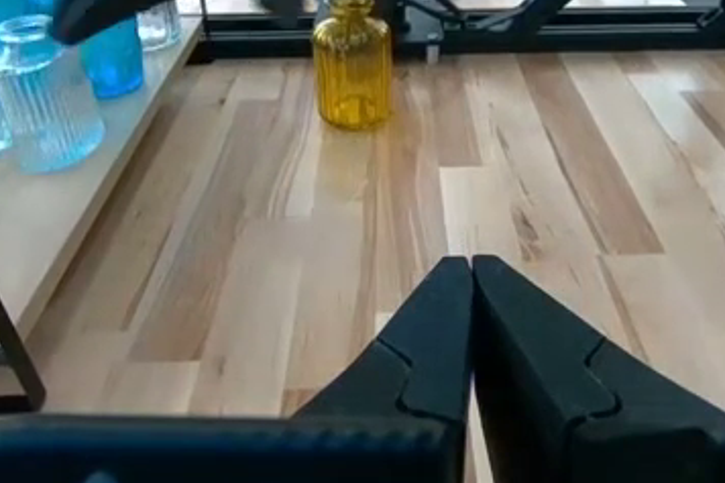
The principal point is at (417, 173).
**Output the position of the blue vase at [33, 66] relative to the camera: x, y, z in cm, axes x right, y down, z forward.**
[-21.9, -6.1, 37.5]

